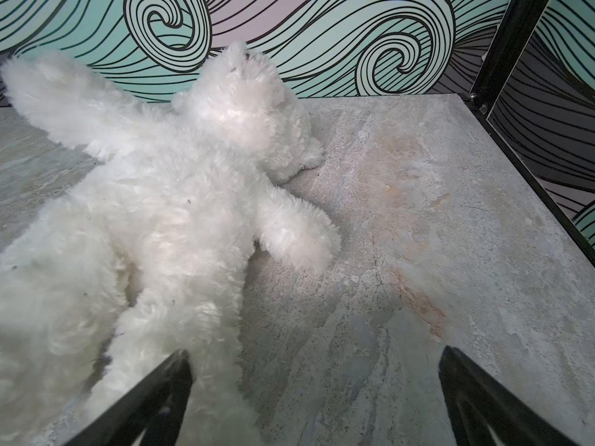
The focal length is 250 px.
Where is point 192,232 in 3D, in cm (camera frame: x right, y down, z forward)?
(-6.1, 0.5, 15.2)

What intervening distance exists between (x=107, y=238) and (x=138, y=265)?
0.02 m

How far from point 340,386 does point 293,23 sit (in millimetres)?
412

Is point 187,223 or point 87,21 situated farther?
point 87,21

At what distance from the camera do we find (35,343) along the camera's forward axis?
0.376 feet

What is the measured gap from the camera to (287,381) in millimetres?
159

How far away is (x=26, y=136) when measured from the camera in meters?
0.35

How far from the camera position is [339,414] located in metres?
0.15

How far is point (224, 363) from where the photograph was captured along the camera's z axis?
0.13 m

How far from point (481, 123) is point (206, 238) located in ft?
1.19

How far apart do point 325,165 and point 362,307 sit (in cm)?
15.6

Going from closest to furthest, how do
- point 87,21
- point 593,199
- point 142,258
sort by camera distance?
point 142,258 → point 593,199 → point 87,21

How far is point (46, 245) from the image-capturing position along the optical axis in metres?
0.13

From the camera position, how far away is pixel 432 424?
0.458 feet

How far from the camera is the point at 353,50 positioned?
1.221 ft

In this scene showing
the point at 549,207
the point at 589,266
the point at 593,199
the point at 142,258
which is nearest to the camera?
the point at 142,258

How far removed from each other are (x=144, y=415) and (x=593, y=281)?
0.966 feet

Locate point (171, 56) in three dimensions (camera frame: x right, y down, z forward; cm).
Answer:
(-18.8, -23.5, 38.9)

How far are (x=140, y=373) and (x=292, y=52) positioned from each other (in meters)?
0.41

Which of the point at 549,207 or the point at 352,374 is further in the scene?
the point at 549,207

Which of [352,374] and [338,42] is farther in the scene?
[338,42]

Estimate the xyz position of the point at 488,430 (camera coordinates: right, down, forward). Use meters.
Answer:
(0.052, 0.053, 0.066)

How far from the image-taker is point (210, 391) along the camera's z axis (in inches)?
4.73
